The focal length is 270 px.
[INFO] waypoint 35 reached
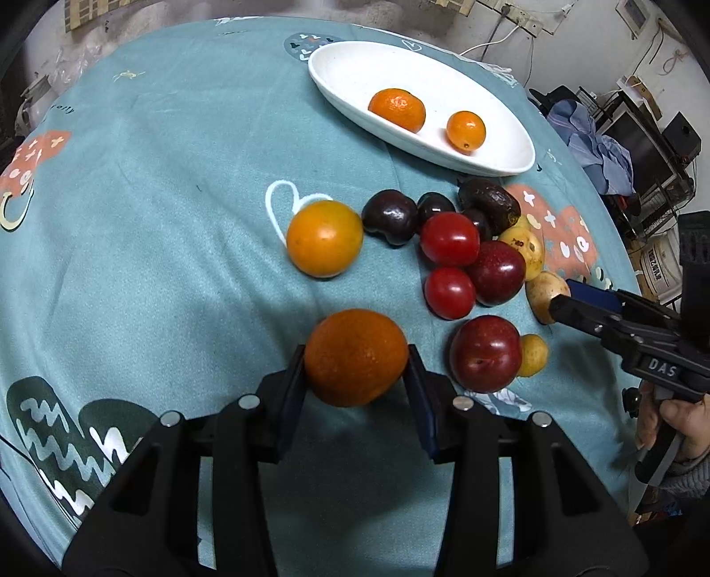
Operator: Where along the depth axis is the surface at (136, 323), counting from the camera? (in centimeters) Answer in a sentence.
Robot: The surface at (136, 323) appears at a camera distance of 10.4 cm.
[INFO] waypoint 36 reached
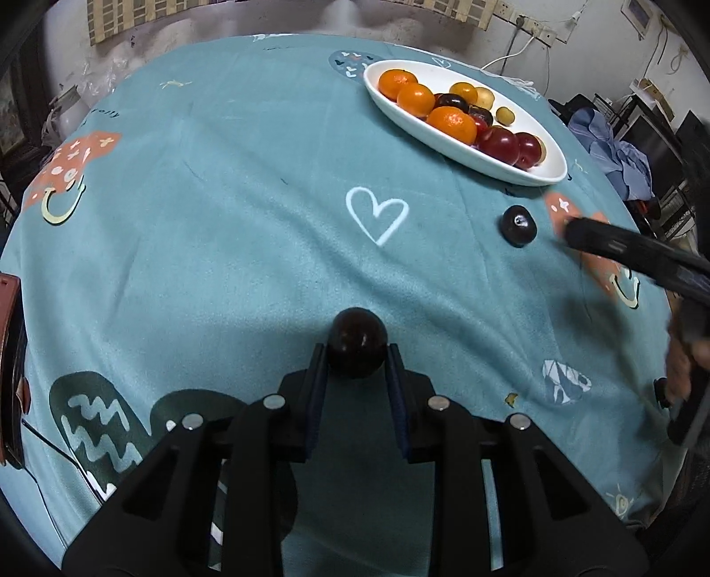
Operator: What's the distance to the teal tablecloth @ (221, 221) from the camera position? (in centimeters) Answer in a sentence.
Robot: From where the picture was taken, the teal tablecloth @ (221, 221) is about 14.8 cm away.
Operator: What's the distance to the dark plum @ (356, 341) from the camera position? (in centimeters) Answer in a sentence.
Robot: From the viewpoint of this photo, the dark plum @ (356, 341) is 11.2 cm away.
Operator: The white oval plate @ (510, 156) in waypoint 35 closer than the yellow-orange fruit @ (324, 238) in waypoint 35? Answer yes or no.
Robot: no
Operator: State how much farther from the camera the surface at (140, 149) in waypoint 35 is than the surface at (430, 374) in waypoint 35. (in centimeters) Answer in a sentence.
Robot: Depth-wise, the surface at (140, 149) in waypoint 35 exceeds the surface at (430, 374) in waypoint 35 by 4.3 cm.
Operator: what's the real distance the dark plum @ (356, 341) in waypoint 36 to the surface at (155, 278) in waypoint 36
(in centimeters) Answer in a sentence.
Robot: The dark plum @ (356, 341) in waypoint 36 and the surface at (155, 278) in waypoint 36 sit about 11.7 cm from each other.
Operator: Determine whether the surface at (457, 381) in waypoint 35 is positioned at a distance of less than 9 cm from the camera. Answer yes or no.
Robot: no
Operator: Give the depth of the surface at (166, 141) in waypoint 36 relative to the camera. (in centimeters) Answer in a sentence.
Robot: The surface at (166, 141) in waypoint 36 has a depth from the camera of 17.2 cm.
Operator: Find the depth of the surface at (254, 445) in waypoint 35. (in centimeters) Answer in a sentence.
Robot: The surface at (254, 445) in waypoint 35 appears at a camera distance of 6.3 cm.
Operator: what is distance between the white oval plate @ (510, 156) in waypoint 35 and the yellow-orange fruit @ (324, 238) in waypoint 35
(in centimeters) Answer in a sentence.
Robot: The distance of the white oval plate @ (510, 156) in waypoint 35 from the yellow-orange fruit @ (324, 238) in waypoint 35 is about 23.9 cm.
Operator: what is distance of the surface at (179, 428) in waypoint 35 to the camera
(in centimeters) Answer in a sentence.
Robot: Along the camera's viewing axis, the surface at (179, 428) in waypoint 35 is 6.0 cm out.
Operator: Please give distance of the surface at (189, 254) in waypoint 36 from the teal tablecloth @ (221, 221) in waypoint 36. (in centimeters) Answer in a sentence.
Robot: Going straight from the surface at (189, 254) in waypoint 36 to the teal tablecloth @ (221, 221) in waypoint 36 covers 2.8 cm.
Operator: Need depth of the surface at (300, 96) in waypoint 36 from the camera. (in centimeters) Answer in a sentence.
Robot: The distance between the lens and the surface at (300, 96) in waypoint 36 is 23.0 cm.
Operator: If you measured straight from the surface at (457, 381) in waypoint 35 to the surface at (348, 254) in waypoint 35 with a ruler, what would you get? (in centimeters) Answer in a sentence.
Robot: A straight line from the surface at (457, 381) in waypoint 35 to the surface at (348, 254) in waypoint 35 would be 8.6 cm long.
